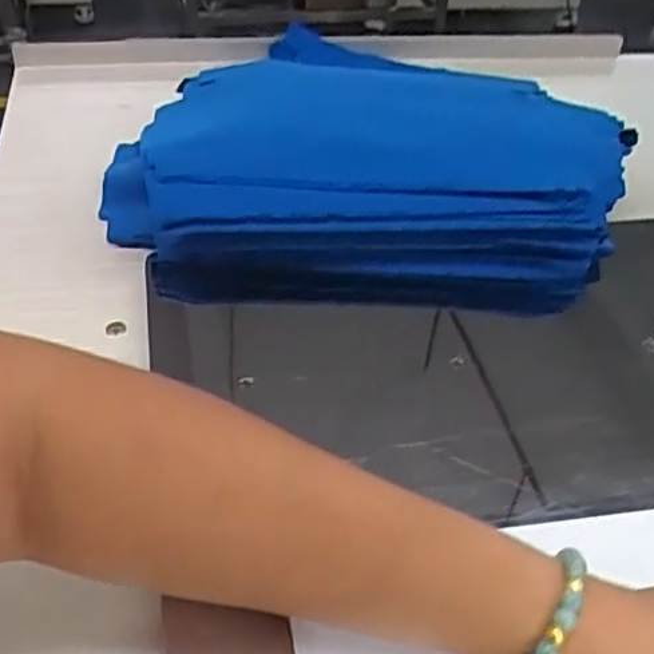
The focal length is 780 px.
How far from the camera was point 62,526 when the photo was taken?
10.81 inches

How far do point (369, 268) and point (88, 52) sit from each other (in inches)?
15.40

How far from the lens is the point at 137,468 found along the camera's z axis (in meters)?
0.275

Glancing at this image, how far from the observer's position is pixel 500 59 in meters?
0.798

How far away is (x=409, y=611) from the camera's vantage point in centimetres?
28.0

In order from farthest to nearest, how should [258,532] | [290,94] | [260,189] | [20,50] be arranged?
[20,50] > [290,94] > [260,189] > [258,532]

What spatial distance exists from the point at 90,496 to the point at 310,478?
0.256 feet

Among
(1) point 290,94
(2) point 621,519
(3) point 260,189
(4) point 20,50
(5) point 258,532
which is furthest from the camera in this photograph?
(4) point 20,50

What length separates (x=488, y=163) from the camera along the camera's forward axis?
1.628 feet

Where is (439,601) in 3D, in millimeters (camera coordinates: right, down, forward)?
(39, 95, 273)

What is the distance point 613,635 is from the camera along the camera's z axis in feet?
0.908

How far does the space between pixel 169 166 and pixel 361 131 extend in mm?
127

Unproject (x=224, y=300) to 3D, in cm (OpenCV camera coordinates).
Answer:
(-6.7, -1.7, 50.7)

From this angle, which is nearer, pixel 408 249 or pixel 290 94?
pixel 408 249

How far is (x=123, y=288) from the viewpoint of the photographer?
0.485m

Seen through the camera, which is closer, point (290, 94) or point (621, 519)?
point (621, 519)

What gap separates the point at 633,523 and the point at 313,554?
0.187 m

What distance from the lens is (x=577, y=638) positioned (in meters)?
0.271

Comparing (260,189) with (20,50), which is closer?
(260,189)

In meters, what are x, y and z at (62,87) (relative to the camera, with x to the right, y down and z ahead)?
(-0.239, -0.216, 0.700)

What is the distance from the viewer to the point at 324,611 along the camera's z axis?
11.57 inches

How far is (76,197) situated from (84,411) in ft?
1.045

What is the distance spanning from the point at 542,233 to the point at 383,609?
287 mm
